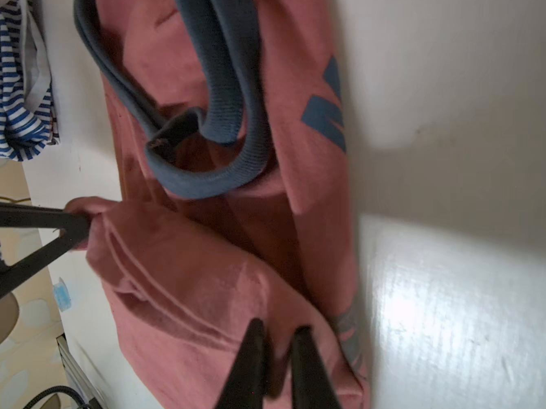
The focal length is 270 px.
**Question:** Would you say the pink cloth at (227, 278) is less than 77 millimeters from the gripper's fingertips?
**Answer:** Yes.

